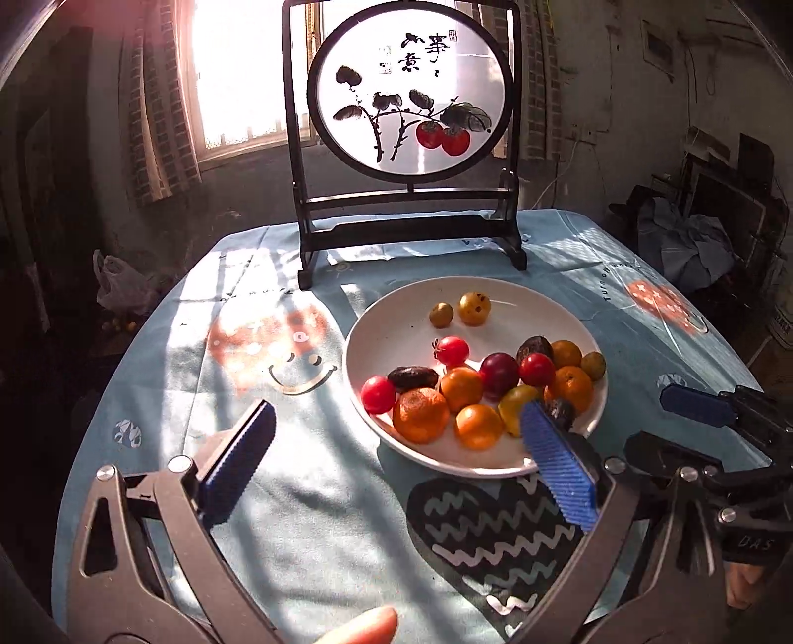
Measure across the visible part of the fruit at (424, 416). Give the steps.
True size ≈ 4.1 cm
Edges: (396, 403), (445, 426)
Size in pixels = √((445 - 396)² + (426 - 403)²) = 54 px
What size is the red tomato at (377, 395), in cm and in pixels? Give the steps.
True size ≈ 2.9 cm
Edges: (368, 380), (387, 411)
Size in pixels = √((387 - 368)² + (411 - 380)²) = 36 px
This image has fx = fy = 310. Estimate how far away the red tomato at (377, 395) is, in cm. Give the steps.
Distance from the camera = focal length × true size / size in pixels = 310 × 2.9 / 36 = 25.0 cm
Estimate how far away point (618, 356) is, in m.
0.285
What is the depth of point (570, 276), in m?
0.427
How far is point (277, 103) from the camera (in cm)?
81.0
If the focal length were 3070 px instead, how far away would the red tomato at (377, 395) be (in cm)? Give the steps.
Distance from the camera = focal length × true size / size in pixels = 3070 × 2.9 / 36 = 247.3 cm
